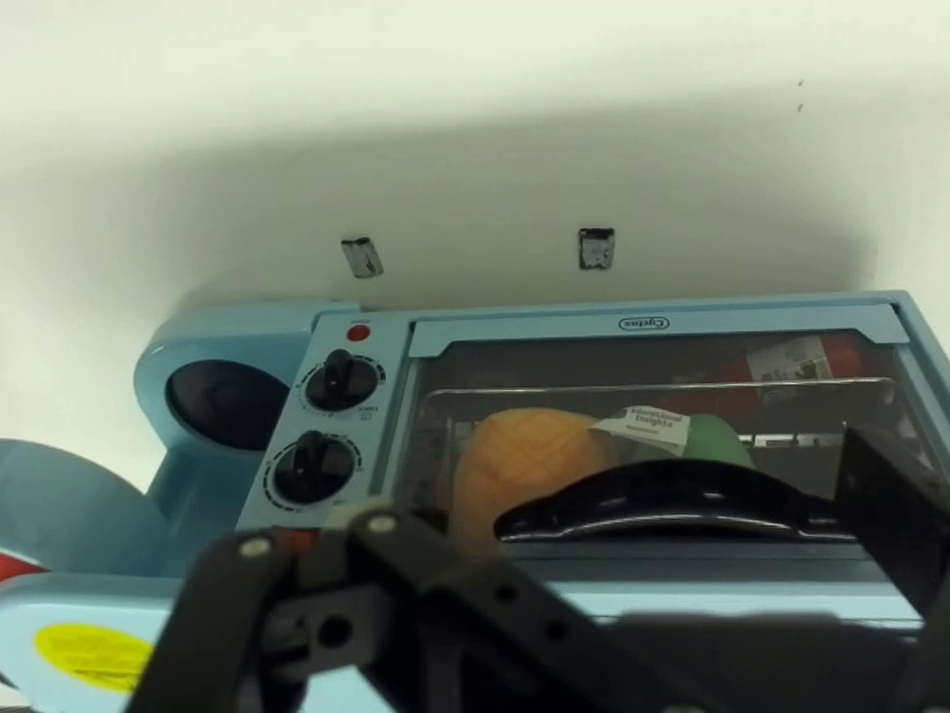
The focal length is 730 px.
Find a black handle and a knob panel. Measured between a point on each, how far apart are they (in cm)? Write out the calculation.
Black handle: at (665, 499), depth ≈ 26.1 cm
Knob panel: at (325, 426), depth ≈ 35.0 cm
Gap in the image plane ≈ 14.5 cm
Depth gap = 35.0 - 26.1 = 8.9 cm
Total distance = sqrt(gap in the image plane^2 + depth gap^2) = sqrt(14.5^2 + 8.9^2) = 17.0 cm
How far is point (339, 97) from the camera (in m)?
0.36
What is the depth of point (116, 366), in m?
0.50
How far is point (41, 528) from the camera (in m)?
0.31
